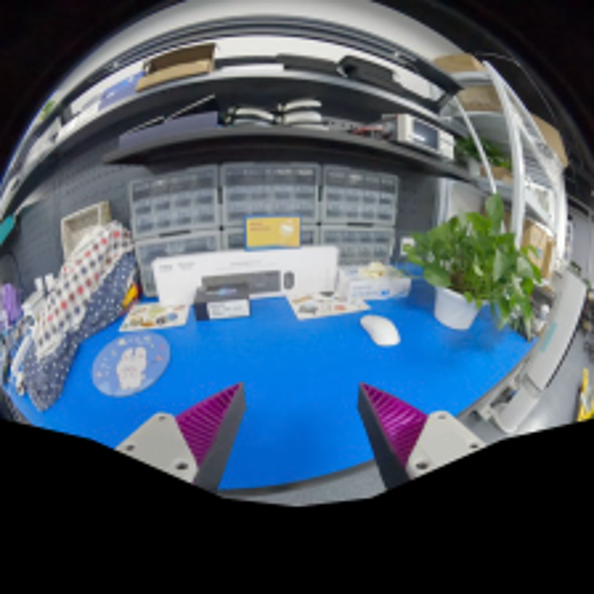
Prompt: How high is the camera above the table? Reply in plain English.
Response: The camera is 31 centimetres above the table.

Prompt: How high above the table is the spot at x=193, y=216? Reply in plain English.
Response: The spot at x=193, y=216 is 24 centimetres above the table.

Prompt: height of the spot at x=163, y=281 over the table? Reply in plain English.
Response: Measured up from the table, the spot at x=163, y=281 is at 8 centimetres.

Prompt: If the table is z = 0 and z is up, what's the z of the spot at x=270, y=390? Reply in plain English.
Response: Relative to the table, the height of the spot at x=270, y=390 is 0 centimetres.

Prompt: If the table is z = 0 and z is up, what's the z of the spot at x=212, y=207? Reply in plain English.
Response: Relative to the table, the height of the spot at x=212, y=207 is 26 centimetres.

